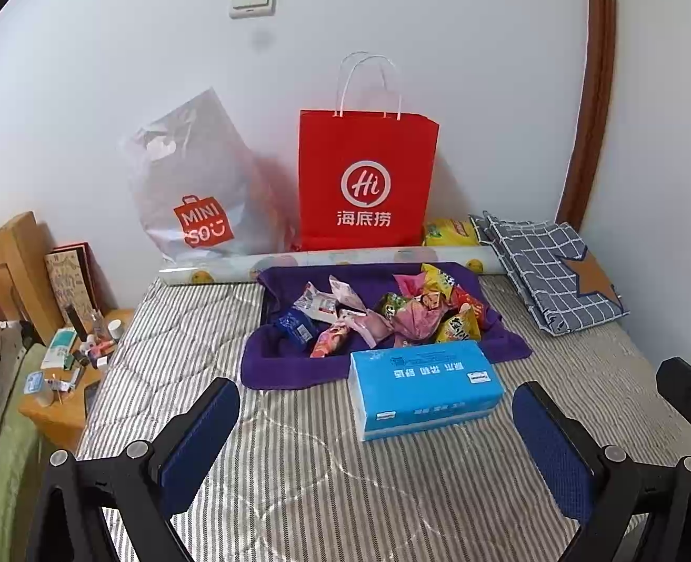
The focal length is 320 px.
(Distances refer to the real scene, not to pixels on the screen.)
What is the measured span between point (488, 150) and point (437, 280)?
399 mm

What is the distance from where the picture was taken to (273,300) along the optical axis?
0.477 metres

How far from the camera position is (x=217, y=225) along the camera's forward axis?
51.1cm

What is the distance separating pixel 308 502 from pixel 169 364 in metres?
0.265

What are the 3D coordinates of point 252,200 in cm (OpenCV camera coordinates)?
(-15.4, -13.2, 50.8)

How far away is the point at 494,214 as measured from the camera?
734mm

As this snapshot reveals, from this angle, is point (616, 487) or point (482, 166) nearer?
point (616, 487)

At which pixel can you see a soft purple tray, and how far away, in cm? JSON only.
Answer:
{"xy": [286, 368], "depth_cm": 36.0}

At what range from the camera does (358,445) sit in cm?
31.1

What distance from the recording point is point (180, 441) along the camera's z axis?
71mm

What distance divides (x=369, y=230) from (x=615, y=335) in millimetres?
521

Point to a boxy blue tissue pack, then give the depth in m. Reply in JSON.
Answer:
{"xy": [423, 389], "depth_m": 0.306}

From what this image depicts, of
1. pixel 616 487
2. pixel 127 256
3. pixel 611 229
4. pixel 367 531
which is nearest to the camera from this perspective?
pixel 616 487

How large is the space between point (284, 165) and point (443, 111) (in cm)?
35.0

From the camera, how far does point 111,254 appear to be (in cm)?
67.0

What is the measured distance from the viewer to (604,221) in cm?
60.7

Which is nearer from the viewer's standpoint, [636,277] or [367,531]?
[367,531]

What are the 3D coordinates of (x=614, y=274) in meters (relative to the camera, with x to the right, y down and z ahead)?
(0.645, -0.020, 0.581)

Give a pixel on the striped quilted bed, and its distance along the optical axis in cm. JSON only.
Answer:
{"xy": [318, 510], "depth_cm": 24.8}

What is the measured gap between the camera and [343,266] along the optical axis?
540 mm
